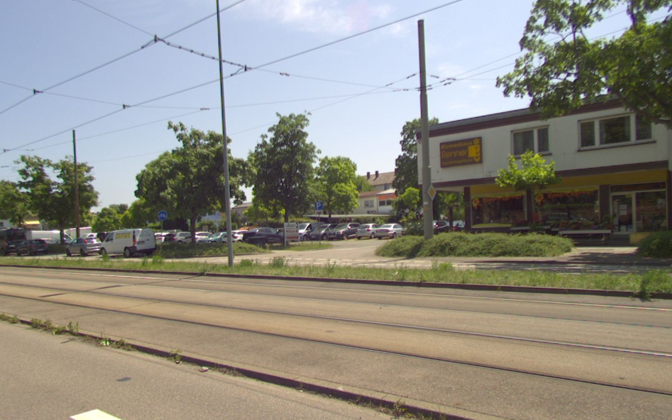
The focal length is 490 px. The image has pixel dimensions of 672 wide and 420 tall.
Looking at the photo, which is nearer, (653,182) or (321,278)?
(321,278)

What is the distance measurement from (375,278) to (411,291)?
55.8 inches

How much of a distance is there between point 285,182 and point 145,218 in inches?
1453

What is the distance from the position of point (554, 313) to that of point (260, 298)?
18.5 feet

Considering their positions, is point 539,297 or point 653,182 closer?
point 539,297

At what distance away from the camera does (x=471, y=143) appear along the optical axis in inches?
1127

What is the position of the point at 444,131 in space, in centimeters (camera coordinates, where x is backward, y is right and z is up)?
(-2964, 624, 442)

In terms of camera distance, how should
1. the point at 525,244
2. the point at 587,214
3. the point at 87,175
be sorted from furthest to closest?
the point at 87,175, the point at 587,214, the point at 525,244

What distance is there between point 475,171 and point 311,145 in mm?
12352

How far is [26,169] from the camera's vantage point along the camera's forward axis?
44.7 metres

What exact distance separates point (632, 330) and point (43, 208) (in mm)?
48073

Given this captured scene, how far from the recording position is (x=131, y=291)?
503 inches

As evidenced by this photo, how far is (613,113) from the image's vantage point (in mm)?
25077

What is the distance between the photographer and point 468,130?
94.7 ft

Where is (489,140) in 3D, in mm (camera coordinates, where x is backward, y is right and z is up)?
(-28238, 8306, 3666)

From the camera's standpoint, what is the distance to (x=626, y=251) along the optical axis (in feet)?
64.6

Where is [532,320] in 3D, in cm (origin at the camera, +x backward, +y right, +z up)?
(-744, 284, -158)

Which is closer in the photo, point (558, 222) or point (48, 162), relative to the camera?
point (558, 222)

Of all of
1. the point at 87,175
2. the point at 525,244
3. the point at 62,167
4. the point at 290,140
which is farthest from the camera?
the point at 87,175

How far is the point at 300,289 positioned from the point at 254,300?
6.18 ft

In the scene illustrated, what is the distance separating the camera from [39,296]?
12.5m

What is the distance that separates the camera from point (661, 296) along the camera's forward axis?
29.3ft

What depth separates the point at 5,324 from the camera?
338 inches
